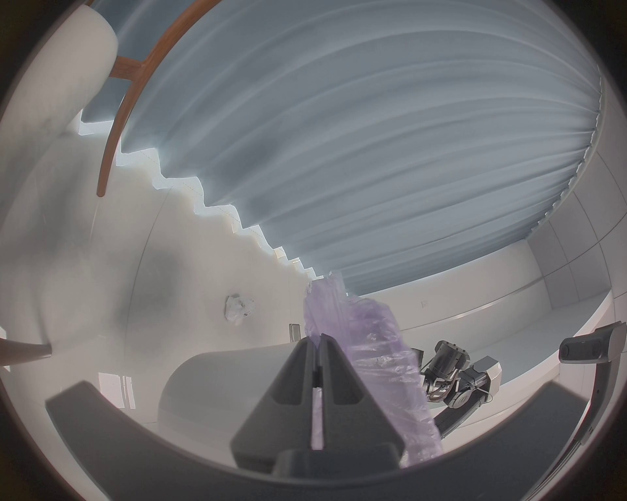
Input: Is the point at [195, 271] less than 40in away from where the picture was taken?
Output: Yes.
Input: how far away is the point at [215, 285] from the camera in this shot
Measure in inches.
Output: Approximately 23.4in.
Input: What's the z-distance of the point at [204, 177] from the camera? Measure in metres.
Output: Approximately 0.521m.
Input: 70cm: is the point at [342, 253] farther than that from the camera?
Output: Yes.
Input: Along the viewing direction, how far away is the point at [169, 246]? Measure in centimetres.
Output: Approximately 45.7cm.
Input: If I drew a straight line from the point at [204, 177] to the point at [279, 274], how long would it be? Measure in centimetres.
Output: Approximately 65.4cm.
